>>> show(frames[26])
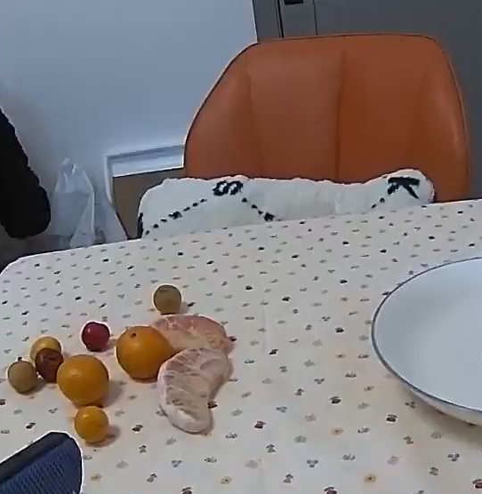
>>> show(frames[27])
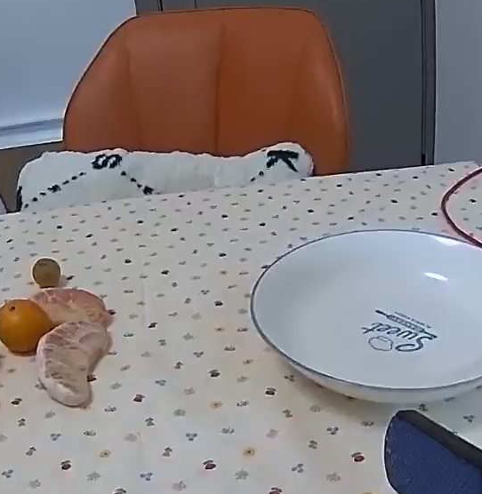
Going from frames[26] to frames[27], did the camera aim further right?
Yes.

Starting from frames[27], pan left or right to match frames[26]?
Left.

